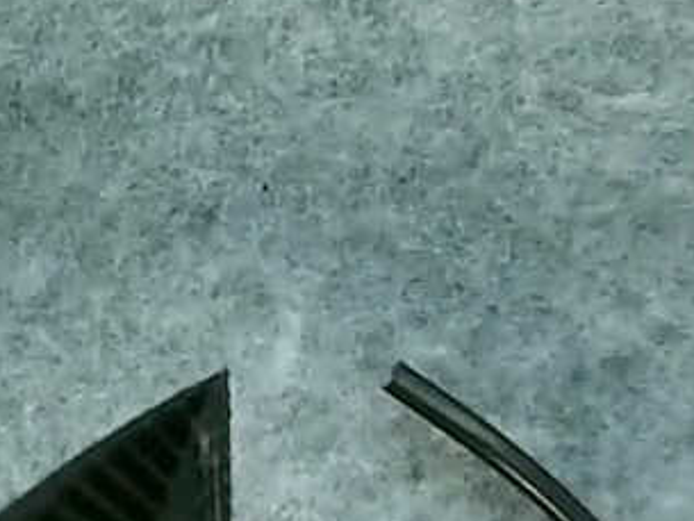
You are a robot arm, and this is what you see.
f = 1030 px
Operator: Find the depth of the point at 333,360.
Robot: ~163 mm
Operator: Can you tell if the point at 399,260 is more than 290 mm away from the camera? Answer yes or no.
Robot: no
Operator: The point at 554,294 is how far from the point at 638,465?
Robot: ~30 mm
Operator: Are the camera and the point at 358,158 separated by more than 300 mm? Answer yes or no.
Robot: no
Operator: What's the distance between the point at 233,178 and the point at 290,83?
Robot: ~17 mm
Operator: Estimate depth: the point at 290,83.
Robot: ~161 mm
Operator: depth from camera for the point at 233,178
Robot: ~162 mm
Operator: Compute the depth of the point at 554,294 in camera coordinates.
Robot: ~163 mm
